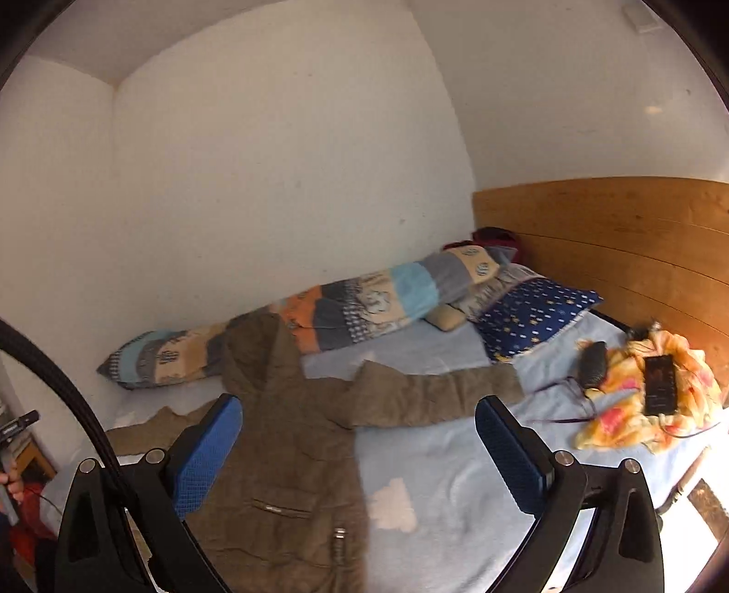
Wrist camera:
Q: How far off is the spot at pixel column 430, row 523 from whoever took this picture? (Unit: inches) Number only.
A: 11.0
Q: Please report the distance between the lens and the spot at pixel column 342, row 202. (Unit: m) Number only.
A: 1.310
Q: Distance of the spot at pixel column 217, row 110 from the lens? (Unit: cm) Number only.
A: 111.5
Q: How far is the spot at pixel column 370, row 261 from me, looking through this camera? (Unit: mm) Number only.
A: 1387
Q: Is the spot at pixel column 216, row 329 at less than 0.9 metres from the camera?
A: No
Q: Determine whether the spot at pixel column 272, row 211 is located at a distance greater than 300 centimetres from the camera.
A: No
